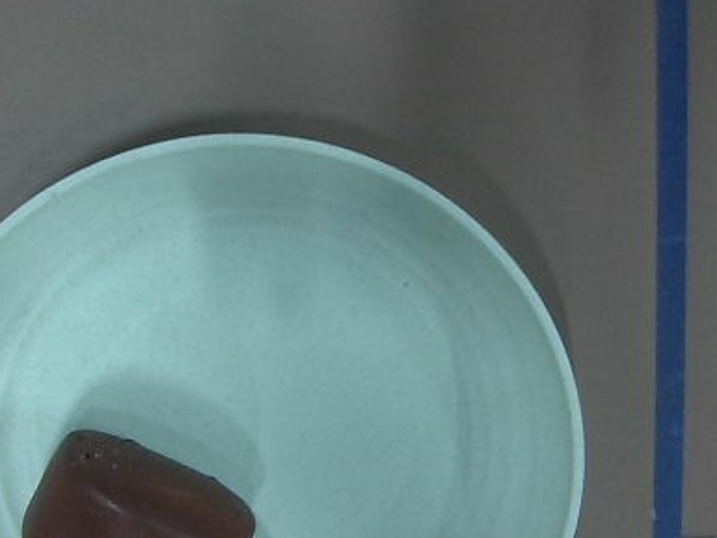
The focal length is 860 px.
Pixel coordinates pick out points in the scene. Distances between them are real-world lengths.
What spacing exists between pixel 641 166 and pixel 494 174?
0.153 feet

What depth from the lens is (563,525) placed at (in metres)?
0.263

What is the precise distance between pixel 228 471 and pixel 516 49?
159 mm

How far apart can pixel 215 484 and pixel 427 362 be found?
7.6 centimetres

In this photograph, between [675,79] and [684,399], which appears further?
[684,399]

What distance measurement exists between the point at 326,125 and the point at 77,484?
0.125 metres

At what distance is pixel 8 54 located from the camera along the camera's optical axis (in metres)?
0.245

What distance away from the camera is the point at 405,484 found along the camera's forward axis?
0.279 metres

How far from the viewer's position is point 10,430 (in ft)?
0.860

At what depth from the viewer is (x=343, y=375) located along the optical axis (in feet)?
0.888

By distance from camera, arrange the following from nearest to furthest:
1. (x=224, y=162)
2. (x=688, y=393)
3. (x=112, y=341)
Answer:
(x=224, y=162)
(x=112, y=341)
(x=688, y=393)

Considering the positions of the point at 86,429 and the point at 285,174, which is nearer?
the point at 285,174

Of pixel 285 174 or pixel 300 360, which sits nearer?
pixel 285 174

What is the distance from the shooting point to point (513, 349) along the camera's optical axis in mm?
261

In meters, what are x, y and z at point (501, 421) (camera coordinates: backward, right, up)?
(-0.270, 0.045, -0.047)

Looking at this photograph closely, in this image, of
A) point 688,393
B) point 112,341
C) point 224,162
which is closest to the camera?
point 224,162

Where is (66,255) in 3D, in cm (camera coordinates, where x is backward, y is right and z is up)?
(-25.0, -8.5, 0.4)

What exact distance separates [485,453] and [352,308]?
0.063 meters

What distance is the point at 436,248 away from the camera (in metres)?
0.254

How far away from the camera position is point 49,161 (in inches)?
9.92

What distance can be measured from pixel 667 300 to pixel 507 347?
5.9 centimetres

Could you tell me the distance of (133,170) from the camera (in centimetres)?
23.6

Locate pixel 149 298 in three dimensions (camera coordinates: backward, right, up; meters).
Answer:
(-0.260, -0.063, -0.009)
